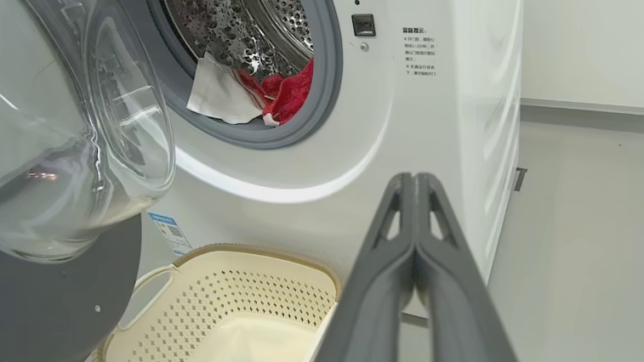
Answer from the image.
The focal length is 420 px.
**closest to cam between the spot at pixel (633, 361) and the spot at pixel (10, 354)?**
The spot at pixel (10, 354)

**closest to cam between the spot at pixel (489, 176) and the spot at pixel (184, 215)?**
The spot at pixel (489, 176)

**closest to cam between the spot at pixel (544, 360) and the spot at pixel (46, 209)?**
The spot at pixel (46, 209)

**Give me the depth of the spot at pixel (628, 341). A rough figure will do.**
0.47 m

